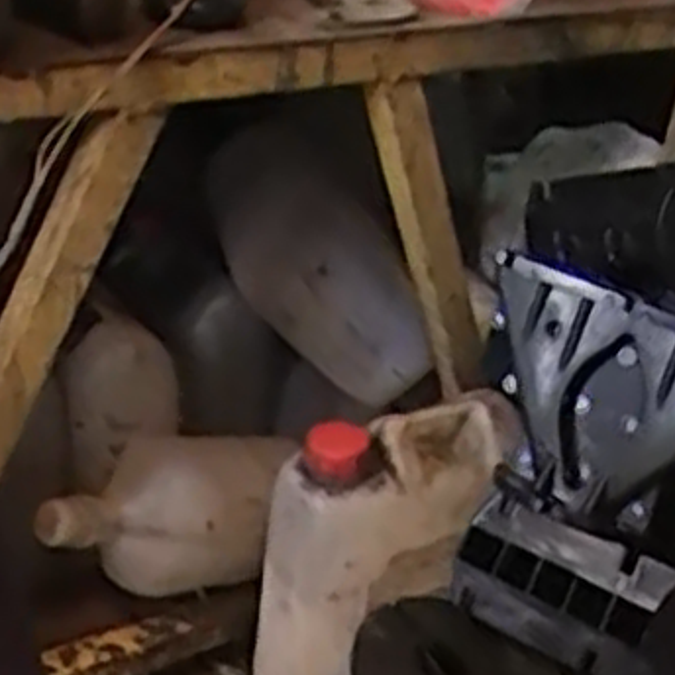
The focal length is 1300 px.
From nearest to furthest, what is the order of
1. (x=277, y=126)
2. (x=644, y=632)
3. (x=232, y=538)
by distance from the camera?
(x=644, y=632) → (x=232, y=538) → (x=277, y=126)

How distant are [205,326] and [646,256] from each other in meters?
0.37

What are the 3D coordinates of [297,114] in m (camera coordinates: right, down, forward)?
(-0.033, -0.182, 1.058)

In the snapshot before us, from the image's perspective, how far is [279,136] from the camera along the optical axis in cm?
107.8

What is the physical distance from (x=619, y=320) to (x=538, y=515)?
0.475 ft

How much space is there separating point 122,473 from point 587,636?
1.124 ft

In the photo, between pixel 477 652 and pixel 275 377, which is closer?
pixel 477 652

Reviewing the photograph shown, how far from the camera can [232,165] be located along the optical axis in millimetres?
1119

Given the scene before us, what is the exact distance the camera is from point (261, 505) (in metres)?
1.00

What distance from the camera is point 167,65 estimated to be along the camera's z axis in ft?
2.43

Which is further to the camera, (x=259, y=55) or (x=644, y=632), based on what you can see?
(x=644, y=632)

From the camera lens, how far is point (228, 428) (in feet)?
3.59

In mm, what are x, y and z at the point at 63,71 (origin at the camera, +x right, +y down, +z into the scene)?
(-151, -147, 712)

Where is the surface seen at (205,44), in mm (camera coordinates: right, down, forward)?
(-78, -173, 763)

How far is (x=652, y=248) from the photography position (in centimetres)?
94.8

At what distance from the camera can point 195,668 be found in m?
1.05

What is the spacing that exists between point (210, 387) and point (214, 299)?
7.5cm

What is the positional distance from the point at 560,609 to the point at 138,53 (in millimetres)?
463

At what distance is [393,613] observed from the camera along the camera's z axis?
92.5cm

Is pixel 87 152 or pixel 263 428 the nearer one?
pixel 87 152

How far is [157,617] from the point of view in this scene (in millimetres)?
988

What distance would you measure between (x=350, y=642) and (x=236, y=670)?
0.17 meters

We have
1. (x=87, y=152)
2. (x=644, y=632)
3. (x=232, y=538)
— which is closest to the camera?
(x=87, y=152)
